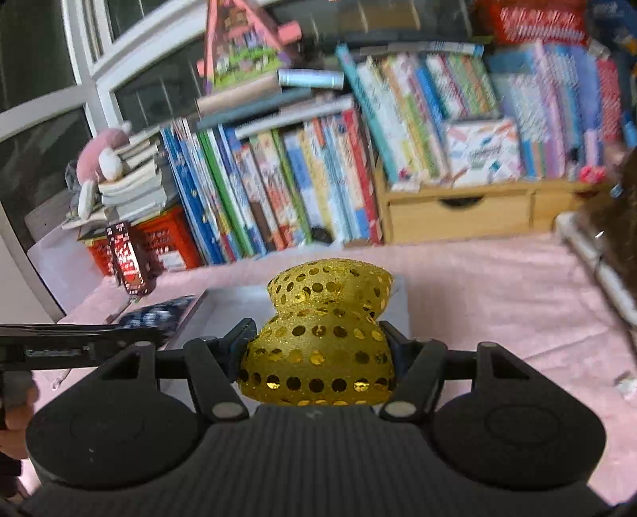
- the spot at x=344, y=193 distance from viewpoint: 49.6 centimeters
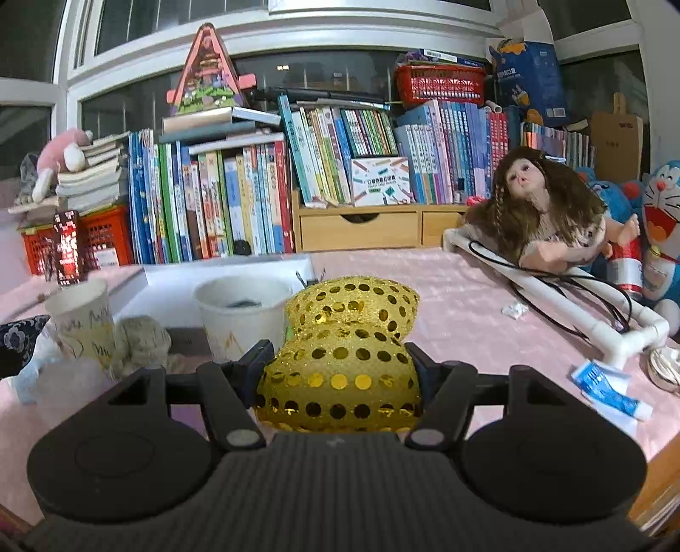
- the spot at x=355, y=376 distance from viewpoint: 10.1 centimeters
